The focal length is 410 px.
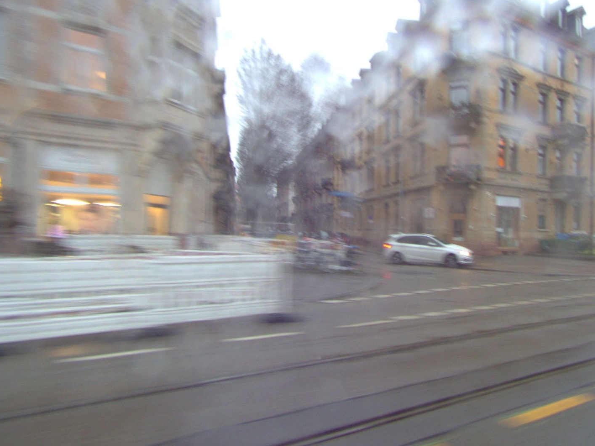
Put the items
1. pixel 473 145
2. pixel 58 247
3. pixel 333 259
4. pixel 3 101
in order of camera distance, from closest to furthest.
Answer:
pixel 58 247
pixel 3 101
pixel 333 259
pixel 473 145

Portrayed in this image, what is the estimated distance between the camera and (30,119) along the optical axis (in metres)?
13.9

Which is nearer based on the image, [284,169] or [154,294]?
[154,294]

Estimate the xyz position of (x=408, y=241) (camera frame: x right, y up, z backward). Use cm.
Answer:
(569, -90, -2104)

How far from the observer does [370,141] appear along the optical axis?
40.0 m

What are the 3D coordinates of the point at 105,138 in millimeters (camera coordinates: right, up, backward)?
(-6916, 2917, -14992)

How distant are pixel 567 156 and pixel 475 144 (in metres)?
10.5

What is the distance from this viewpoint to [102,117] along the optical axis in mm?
14859

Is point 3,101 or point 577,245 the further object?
point 577,245

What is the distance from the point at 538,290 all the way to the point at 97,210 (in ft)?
35.4

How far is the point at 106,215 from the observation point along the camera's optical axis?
708cm

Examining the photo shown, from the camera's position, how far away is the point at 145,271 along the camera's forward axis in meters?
7.28

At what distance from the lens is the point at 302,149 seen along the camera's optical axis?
623 inches

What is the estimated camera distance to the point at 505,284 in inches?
501

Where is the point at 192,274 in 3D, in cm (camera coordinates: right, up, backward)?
(-165, -79, -655)

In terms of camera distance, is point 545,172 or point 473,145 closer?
point 473,145

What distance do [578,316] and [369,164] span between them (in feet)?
108

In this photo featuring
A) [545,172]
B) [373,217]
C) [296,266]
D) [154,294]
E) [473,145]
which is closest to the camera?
[154,294]

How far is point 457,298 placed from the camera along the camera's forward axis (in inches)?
381

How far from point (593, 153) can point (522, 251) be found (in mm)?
12092

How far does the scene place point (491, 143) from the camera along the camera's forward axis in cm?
2602

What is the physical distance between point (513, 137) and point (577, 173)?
28.8 feet

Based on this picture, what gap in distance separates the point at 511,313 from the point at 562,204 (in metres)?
27.7
